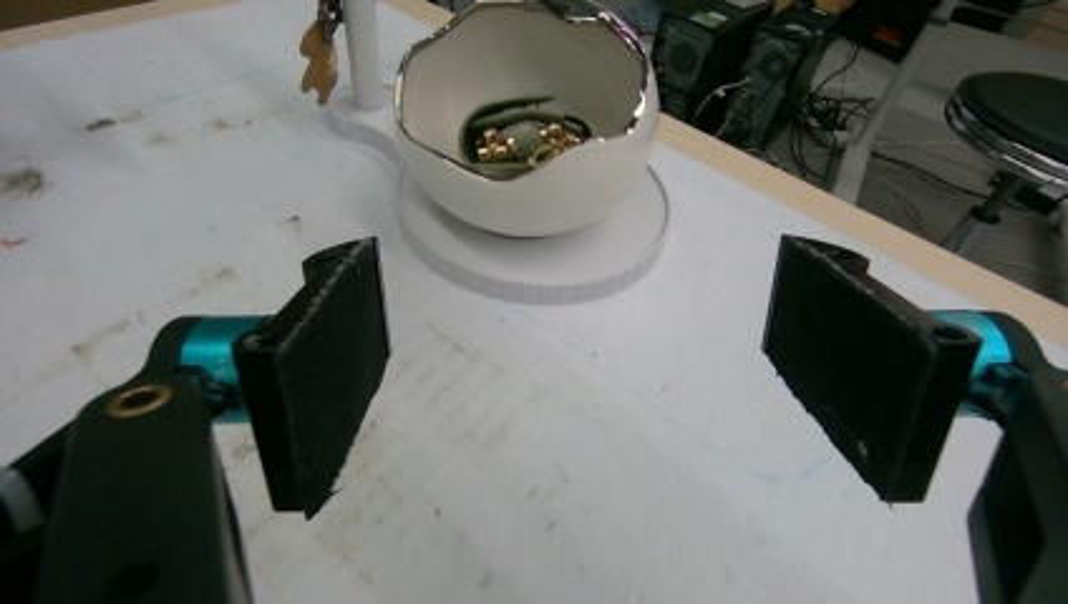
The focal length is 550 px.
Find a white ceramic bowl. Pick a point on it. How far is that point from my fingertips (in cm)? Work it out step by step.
Where the fingertips would meet: at (576, 343), depth ≈ 11.2 cm
White ceramic bowl: at (520, 46), depth ≈ 30.5 cm
Ahead = object depth - fingertip depth = 30.5 - 11.2 = 19.3 cm
Right of the fingertips ≈ -1.6 cm
Down from the fingertips ≈ -15.2 cm
Straight-line distance = √(ahead² + right² + down²) = √(19.3² + (-1.6)² + (-15.2)²) = 24.6 cm
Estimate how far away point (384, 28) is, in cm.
49.6
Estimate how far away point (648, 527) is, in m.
0.216
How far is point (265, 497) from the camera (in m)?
0.206
